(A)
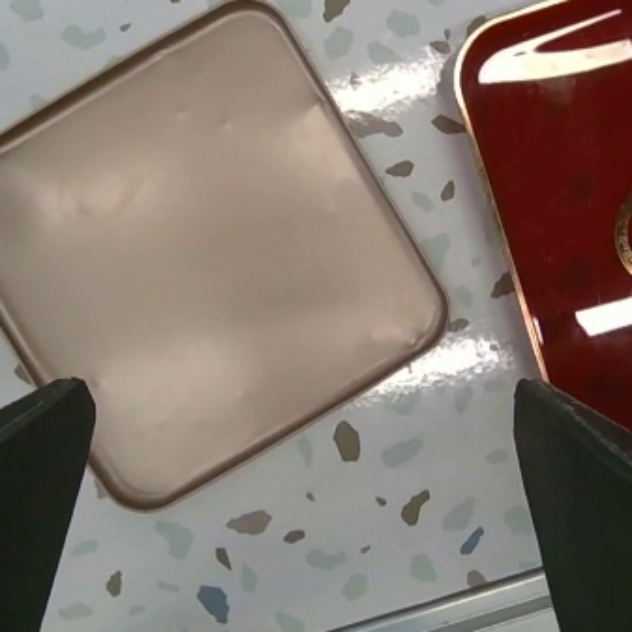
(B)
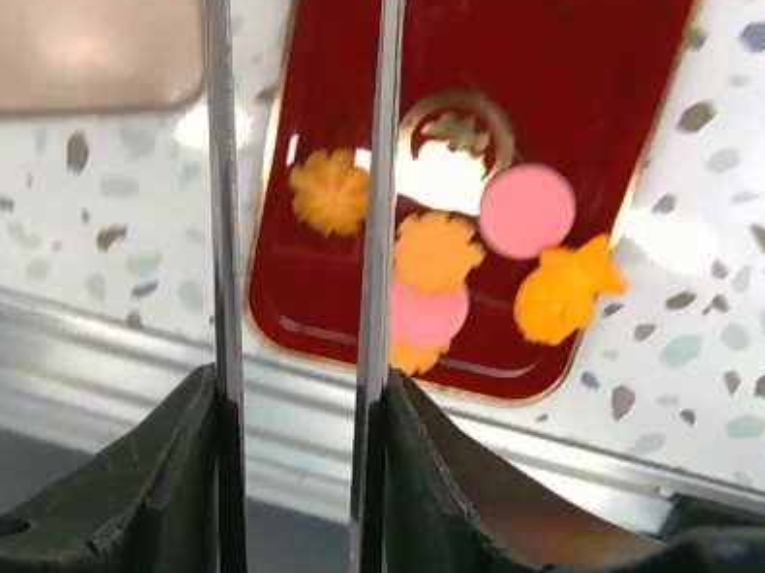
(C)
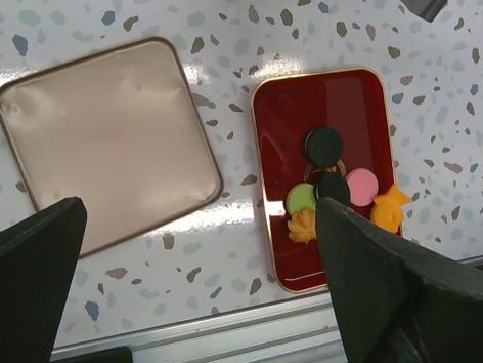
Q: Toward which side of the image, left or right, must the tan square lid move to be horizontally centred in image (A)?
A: right
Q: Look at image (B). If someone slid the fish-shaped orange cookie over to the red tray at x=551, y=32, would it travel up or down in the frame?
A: up
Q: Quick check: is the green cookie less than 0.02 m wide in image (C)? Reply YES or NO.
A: NO
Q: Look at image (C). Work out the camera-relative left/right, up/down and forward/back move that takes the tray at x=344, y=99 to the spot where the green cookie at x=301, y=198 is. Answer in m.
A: left 0.056, down 0.113 and back 0.022
